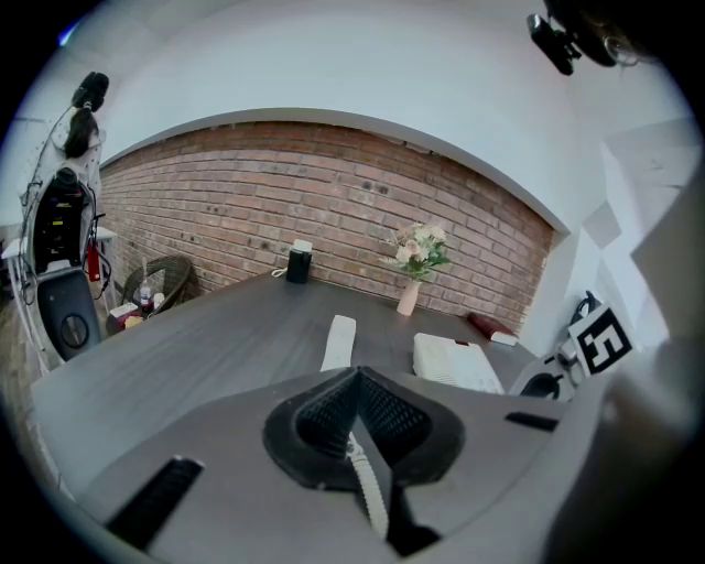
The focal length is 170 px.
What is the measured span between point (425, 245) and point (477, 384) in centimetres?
38.0

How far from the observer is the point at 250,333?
0.272 m

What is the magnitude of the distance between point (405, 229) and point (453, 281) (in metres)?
0.410

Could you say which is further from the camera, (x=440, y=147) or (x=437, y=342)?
(x=440, y=147)

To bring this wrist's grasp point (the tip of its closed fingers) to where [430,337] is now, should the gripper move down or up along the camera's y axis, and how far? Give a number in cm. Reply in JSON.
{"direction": "down", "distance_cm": 5.2}

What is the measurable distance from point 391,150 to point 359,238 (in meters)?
0.413

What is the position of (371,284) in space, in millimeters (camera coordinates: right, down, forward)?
(77, 10, 724)

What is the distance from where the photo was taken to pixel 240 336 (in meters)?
0.255

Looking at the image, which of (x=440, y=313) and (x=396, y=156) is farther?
(x=440, y=313)

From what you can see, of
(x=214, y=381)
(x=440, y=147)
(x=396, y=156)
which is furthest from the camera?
(x=396, y=156)

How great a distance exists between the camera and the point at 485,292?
0.713 metres

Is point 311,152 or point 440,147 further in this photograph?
point 311,152

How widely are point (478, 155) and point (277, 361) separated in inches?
34.88

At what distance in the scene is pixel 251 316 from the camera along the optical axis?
322 millimetres

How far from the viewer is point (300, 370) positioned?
23.1cm

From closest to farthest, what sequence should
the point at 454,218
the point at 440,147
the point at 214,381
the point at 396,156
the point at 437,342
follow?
the point at 214,381
the point at 437,342
the point at 440,147
the point at 396,156
the point at 454,218

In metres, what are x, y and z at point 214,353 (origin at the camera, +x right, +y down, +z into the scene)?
(-0.213, 0.108, 0.198)

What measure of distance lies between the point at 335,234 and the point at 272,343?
52.1 cm

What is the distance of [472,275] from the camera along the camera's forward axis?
27.49 inches

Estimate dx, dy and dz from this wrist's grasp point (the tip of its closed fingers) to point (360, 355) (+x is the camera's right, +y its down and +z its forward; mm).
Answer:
(5, 88, 196)

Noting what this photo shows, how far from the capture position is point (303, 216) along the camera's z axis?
2.191 ft

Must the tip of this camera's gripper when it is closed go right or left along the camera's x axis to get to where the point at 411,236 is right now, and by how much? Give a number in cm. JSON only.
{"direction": "right", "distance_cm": 15.9}

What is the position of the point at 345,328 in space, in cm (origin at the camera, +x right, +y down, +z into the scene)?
(-1.7, 8.7, 30.5)

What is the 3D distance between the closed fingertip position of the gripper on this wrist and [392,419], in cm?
4.7

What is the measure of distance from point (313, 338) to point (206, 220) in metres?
0.898

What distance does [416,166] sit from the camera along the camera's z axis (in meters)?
0.602

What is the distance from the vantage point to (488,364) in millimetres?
252
